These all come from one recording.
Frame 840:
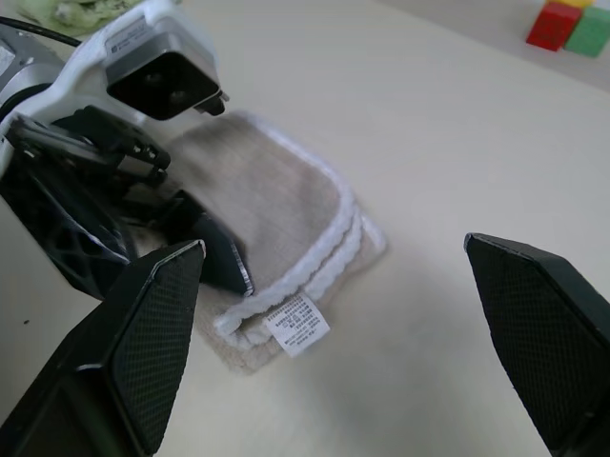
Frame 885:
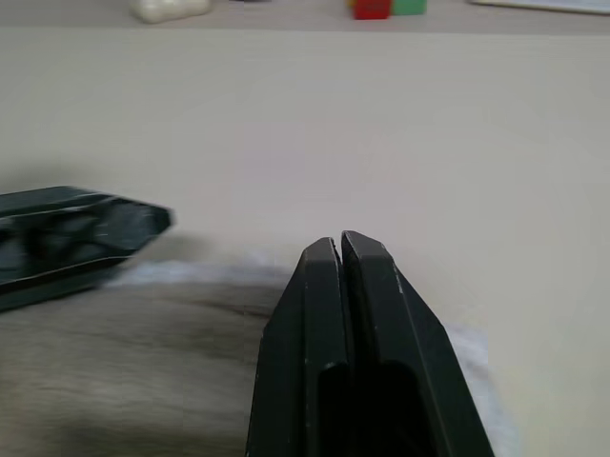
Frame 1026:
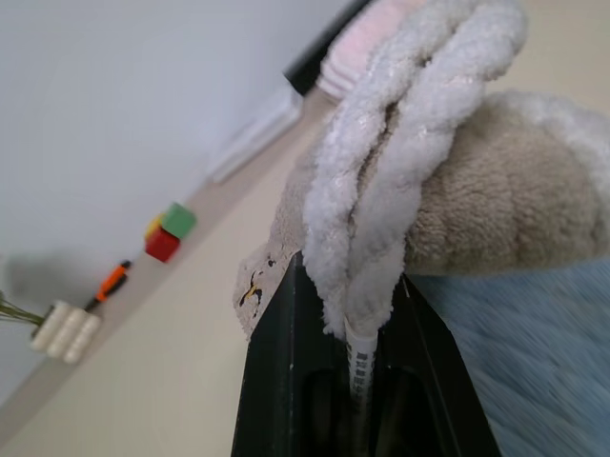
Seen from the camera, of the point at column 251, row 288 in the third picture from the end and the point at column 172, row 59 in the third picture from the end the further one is the point at column 251, row 288 in the third picture from the end.
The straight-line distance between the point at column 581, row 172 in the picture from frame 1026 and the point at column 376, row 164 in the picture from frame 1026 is 4 cm.
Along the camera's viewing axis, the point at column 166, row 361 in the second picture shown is 9 cm out.
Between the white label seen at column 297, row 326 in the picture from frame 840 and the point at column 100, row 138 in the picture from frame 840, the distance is 14 cm.
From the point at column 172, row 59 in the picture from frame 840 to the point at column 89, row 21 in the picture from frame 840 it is 38 cm.
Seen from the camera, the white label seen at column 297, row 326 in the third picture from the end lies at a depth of 21 cm.
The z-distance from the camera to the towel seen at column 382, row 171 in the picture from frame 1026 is 6 cm.
